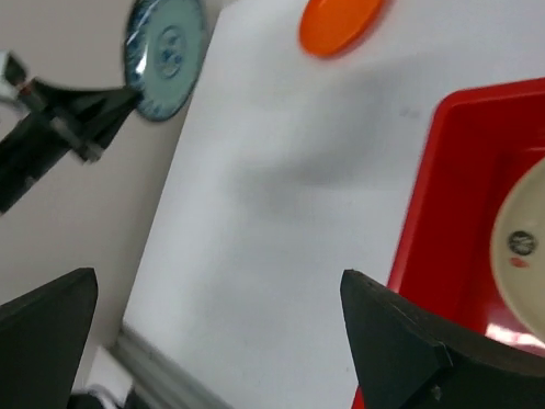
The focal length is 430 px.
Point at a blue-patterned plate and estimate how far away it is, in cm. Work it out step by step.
Location: (166, 26)
Endpoints: (125, 39), (203, 50)
Apparent size = √((203 - 125)² + (50 - 39)²) = 79 px
Physical size ≈ 8.3 cm
Depth = focal length · physical size / apparent size = 430 · 8.3 / 79 = 45.2 cm
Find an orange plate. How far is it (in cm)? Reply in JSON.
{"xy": [344, 4], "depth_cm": 59.0}
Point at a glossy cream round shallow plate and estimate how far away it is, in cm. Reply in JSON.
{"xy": [532, 251], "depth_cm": 29.4}
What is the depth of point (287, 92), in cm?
64.7
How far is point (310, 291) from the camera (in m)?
0.50
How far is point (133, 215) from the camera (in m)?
0.92
